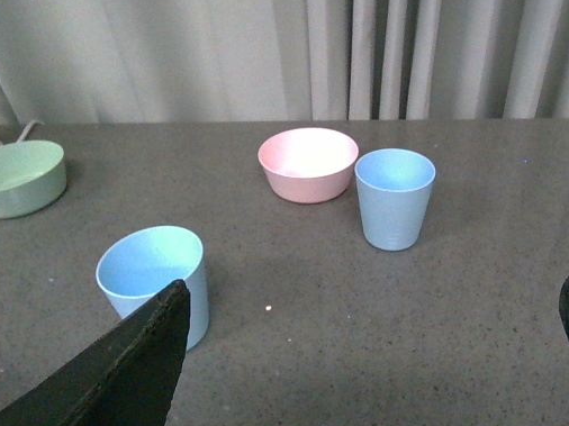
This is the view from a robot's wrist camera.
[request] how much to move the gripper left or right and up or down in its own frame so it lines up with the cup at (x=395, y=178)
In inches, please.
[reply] right by 2.0, then down by 6.0
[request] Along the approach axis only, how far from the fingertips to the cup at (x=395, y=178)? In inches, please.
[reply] 13.1
